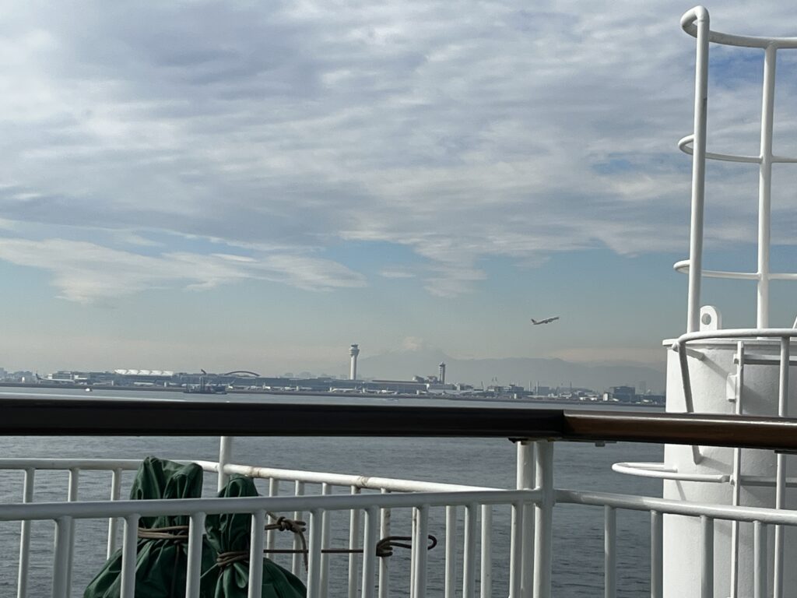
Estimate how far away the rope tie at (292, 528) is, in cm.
238.5
